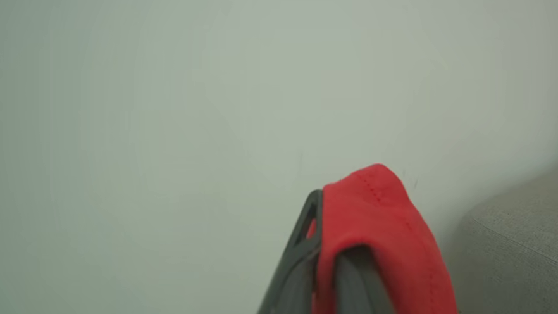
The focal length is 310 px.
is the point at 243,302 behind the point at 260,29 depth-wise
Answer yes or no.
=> yes
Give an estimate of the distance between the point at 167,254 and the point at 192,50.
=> approximately 0.341 m
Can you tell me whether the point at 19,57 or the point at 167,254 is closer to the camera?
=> the point at 19,57
